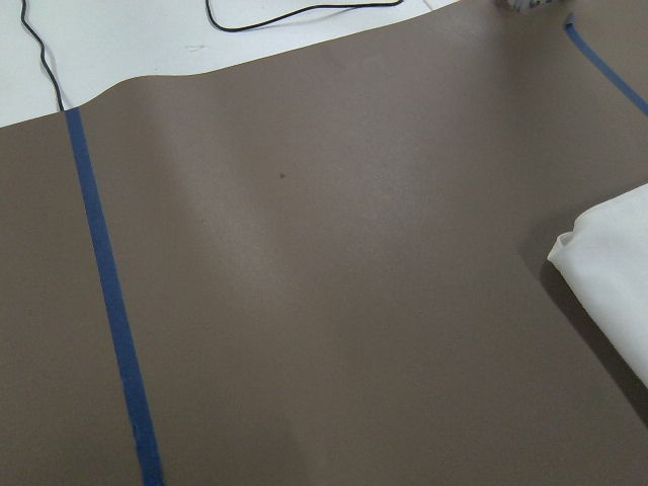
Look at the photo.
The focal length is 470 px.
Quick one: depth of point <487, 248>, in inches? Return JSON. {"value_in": 11.4}
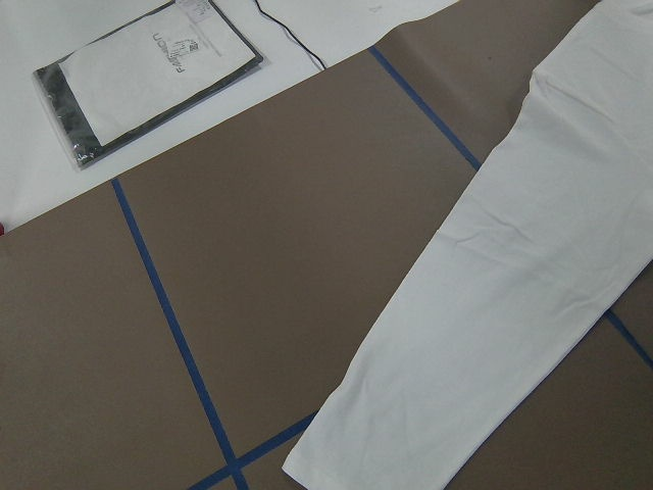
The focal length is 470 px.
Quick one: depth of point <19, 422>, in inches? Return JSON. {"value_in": 19.9}
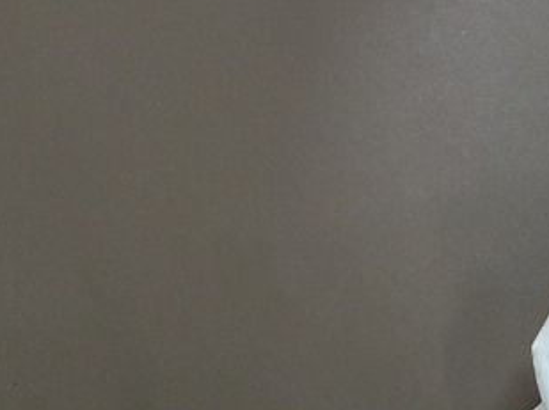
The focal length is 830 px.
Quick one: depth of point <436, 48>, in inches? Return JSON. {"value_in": 12.8}
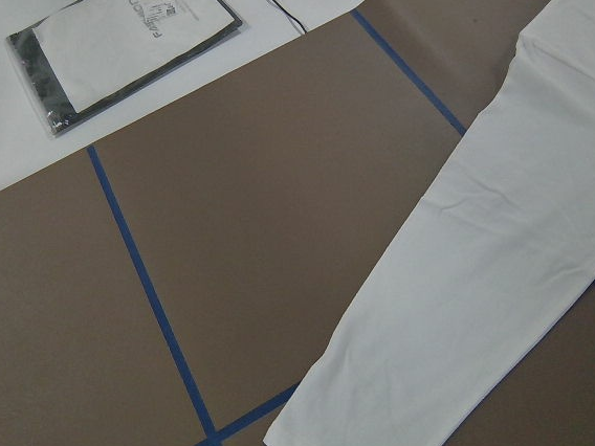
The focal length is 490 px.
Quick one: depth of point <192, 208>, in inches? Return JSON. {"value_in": 22.6}
